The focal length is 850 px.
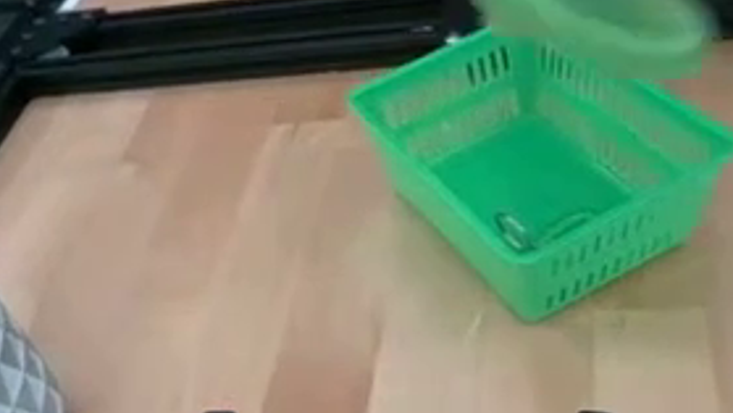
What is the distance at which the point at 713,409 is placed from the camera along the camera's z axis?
327 millimetres

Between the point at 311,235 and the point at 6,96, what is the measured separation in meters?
0.286

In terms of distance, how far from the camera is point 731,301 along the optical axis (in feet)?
1.198

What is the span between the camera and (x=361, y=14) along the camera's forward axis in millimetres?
578

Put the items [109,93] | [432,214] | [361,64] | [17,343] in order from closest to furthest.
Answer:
1. [17,343]
2. [432,214]
3. [361,64]
4. [109,93]

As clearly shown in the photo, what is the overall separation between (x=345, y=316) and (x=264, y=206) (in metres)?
0.102

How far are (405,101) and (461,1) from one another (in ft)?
0.374

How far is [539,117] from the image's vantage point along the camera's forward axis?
0.476 metres

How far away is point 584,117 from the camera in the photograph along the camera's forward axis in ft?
1.447

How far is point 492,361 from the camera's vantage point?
36.4 centimetres

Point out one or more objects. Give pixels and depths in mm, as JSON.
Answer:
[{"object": "green tray", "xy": [550, 169], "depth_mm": 449}]

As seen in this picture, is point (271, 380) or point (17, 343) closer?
point (17, 343)

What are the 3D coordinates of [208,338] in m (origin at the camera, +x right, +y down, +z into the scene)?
(-0.077, 0.064, 0.407)

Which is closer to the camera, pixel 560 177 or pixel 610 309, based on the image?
pixel 610 309

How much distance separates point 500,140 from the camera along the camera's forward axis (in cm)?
47.3

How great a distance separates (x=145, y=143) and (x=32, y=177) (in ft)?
0.249

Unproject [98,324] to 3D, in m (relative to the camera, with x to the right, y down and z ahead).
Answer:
(-0.138, 0.061, 0.427)

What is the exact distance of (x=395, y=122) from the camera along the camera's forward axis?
0.451 m
